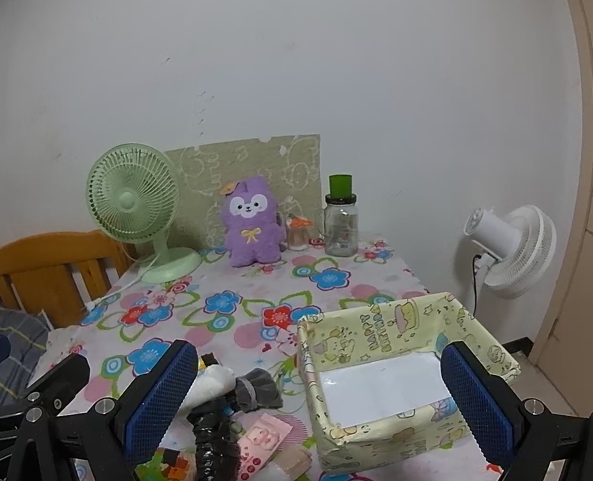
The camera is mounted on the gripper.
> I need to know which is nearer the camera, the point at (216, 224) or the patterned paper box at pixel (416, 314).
Should be the patterned paper box at pixel (416, 314).
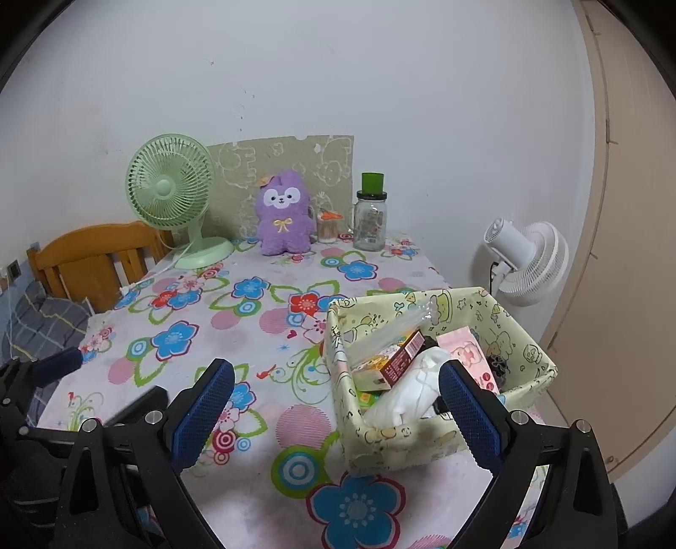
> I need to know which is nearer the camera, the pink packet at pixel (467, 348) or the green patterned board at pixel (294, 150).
Should be the pink packet.
